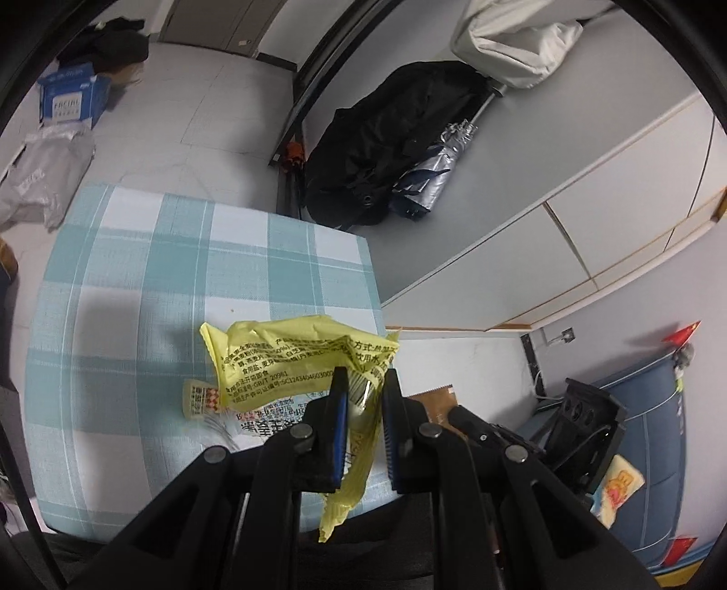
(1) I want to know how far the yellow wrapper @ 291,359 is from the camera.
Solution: 12.3cm
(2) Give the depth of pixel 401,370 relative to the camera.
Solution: 98.3cm
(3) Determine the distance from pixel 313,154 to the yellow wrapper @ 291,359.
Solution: 66.0cm
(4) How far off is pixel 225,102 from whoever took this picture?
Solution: 100.2cm
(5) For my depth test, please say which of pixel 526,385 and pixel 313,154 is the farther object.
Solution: Pixel 526,385
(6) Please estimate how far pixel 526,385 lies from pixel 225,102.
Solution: 243.5cm
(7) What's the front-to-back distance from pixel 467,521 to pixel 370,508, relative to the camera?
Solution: 22.4cm
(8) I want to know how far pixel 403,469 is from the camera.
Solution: 6.7cm
